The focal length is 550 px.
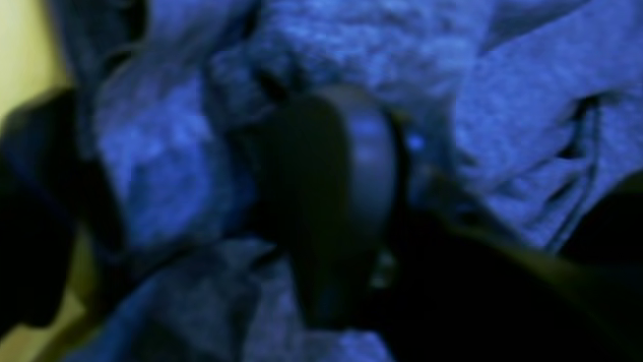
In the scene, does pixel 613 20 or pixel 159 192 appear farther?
pixel 613 20

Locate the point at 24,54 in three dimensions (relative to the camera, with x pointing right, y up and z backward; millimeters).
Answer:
(-62, 27, -106)

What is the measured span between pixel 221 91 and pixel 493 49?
139 millimetres

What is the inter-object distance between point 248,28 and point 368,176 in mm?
52

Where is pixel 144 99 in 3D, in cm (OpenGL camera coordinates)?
(-3.6, 1.7, -10.8)

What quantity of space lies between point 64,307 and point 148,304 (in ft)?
0.058

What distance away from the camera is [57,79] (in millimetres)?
111

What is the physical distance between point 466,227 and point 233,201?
5.6cm

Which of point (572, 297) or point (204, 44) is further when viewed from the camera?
point (204, 44)

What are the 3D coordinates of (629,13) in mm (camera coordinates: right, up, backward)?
(163, 92, -337)

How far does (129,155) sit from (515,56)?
0.582ft

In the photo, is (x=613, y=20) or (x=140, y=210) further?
(x=613, y=20)

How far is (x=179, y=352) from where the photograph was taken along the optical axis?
11.3cm

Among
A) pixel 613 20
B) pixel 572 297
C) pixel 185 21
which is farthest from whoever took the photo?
pixel 613 20

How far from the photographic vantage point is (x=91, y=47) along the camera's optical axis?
0.110 meters

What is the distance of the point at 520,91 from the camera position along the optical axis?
232 mm

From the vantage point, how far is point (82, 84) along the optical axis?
0.108 meters

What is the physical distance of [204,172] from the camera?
118 mm

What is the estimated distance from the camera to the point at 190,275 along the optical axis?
0.381 feet

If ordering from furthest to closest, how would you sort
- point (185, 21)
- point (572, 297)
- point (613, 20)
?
point (613, 20) → point (185, 21) → point (572, 297)

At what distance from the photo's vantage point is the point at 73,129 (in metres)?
0.101

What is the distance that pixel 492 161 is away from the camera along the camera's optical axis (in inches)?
8.25

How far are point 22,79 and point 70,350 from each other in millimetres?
59
